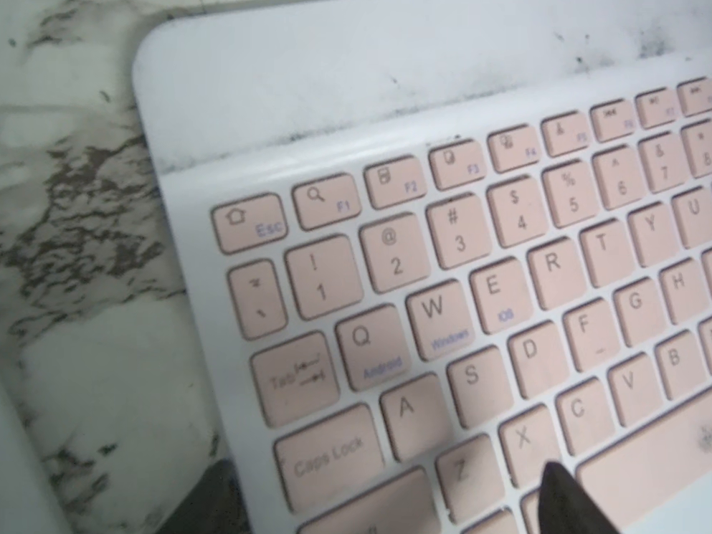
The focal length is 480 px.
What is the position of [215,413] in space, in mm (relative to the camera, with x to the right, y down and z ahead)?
(-27, 26, 98)

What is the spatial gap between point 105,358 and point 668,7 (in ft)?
0.551

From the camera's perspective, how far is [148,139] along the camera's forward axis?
0.305 feet

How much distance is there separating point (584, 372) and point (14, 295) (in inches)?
4.93

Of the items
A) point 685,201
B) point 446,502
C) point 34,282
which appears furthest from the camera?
point 685,201

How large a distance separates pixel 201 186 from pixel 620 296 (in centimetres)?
10.8

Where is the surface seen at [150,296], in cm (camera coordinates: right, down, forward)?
(-3.9, 0.5, 9.4)

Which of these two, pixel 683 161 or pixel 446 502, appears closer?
pixel 446 502

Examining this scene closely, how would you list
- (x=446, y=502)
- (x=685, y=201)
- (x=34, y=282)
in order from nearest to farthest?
(x=34, y=282) < (x=446, y=502) < (x=685, y=201)

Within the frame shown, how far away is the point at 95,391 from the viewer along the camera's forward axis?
0.302ft

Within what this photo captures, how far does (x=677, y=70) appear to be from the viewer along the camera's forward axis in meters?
0.132

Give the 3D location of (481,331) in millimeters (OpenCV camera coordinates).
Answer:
(30, 14, 115)

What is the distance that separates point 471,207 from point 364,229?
0.027m

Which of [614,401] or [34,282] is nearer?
[34,282]

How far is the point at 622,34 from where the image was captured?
0.414 feet

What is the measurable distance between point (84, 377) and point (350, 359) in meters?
0.050

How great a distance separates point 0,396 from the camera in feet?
0.288

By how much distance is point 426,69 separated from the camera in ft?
0.358

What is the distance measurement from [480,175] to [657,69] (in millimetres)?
68

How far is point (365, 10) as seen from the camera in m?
0.104

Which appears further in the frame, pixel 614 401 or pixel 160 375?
pixel 614 401

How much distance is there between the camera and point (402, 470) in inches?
4.32

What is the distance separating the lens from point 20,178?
0.287 feet
